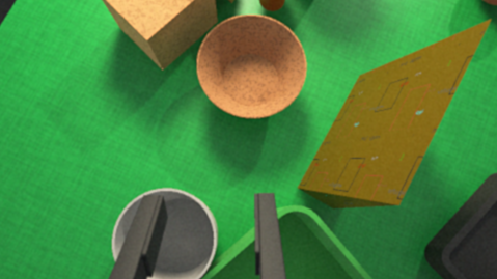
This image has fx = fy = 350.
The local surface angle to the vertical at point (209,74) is 30°.
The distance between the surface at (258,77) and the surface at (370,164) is 0.155 metres.
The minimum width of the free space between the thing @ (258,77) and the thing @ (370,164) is 0.054 metres.
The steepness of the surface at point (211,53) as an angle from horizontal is 61°.
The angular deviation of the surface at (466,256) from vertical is 90°.
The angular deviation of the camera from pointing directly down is 12°.
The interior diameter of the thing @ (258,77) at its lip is 0.096 metres.
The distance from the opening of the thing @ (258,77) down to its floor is 0.036 metres.
